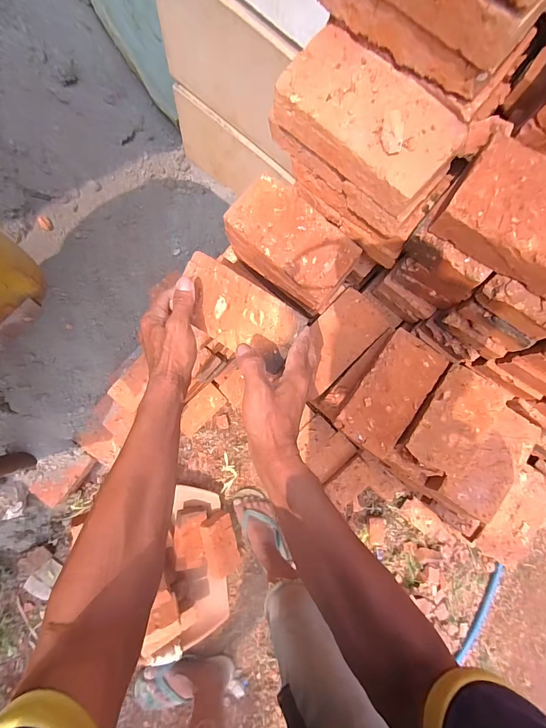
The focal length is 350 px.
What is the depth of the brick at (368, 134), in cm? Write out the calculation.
Opposite edges: (293, 58), (438, 175)
True span: about 16.5 cm
Span in pixels = sqrt((438 - 293)^2 + (175 - 58)^2) = 186 px
Distance = focal length * true span / span in pixels = 350 * 16.5 / 186 = 31.0 cm
